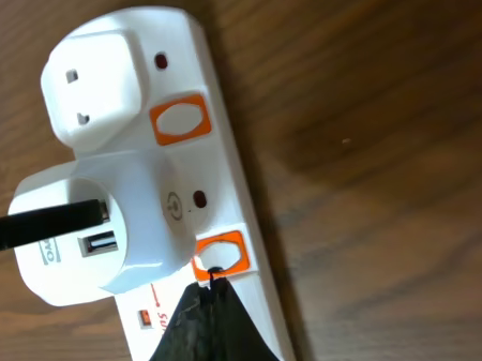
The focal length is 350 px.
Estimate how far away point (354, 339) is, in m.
0.14
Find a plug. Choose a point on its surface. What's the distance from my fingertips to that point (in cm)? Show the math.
Where the fingertips would meet: at (195, 312), depth ≈ 9.5 cm
Plug: at (90, 77), depth ≈ 14.0 cm
Forward = object depth − fingertip depth = 14.0 − 9.5 = 4.5 cm
Right of the fingertips ≈ -4.2 cm
Down from the fingertips ≈ -7.8 cm
Distance = √(forward² + right² + down²) = √(4.5² + (-4.2)² + (-7.8)²) = 9.9 cm
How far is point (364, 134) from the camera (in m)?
0.13
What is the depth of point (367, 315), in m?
0.14
